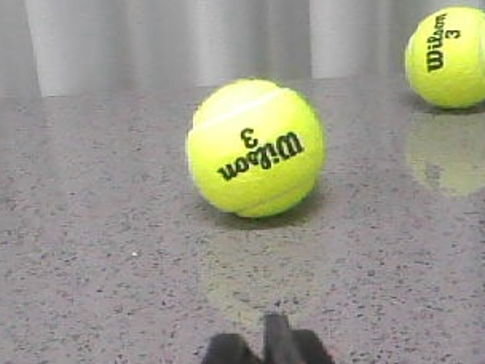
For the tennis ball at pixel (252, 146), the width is 6.5 cm.
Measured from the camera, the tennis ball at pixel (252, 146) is 35.5 cm away.
